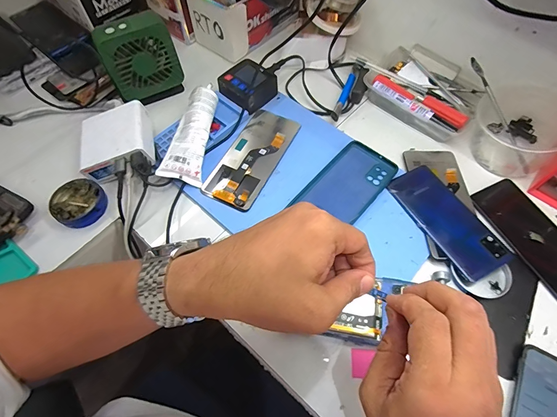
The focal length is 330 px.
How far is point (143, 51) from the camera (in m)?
0.446
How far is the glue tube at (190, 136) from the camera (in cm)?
43.6
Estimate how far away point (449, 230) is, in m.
0.394
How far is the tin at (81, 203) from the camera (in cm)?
41.1
